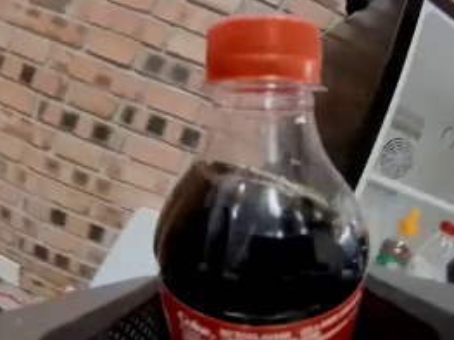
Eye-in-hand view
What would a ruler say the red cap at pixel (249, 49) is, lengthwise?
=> 0.034 meters
